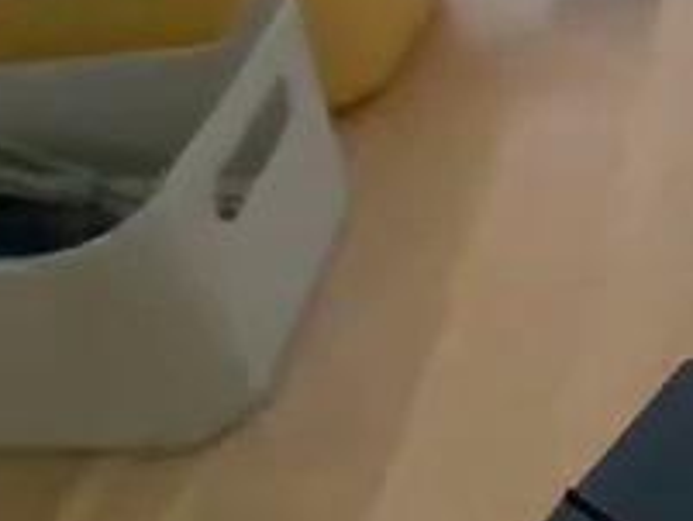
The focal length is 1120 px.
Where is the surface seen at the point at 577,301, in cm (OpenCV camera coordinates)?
(7.0, 1.3, 33.7)

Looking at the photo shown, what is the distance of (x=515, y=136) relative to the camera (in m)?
0.412

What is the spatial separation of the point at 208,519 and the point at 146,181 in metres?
0.162

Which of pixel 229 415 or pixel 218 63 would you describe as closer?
pixel 229 415

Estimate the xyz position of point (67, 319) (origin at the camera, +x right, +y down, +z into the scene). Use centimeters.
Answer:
(-7.2, 1.5, 32.5)

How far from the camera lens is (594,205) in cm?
36.8

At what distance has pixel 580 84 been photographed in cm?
42.3

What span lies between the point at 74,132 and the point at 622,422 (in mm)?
255

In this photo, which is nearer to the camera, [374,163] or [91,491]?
[91,491]

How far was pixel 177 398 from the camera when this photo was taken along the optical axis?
0.341 meters

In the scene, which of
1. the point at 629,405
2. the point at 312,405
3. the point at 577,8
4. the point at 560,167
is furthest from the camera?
the point at 577,8

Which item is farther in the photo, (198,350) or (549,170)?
(549,170)

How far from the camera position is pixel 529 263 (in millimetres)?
357

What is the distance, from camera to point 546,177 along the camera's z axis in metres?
0.388

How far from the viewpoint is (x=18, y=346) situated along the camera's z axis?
33.8 centimetres

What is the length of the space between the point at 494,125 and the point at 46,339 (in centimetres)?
17.7

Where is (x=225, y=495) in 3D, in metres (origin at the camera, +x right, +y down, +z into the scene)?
(-0.031, 0.065, 0.329)

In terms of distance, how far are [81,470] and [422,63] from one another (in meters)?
0.213

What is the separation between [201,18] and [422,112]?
3.47 inches

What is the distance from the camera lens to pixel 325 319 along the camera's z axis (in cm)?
37.1

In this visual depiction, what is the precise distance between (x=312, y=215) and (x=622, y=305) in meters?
0.111

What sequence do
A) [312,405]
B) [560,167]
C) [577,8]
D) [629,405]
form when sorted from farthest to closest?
[577,8] → [560,167] → [312,405] → [629,405]

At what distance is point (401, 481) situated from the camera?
1.017 ft
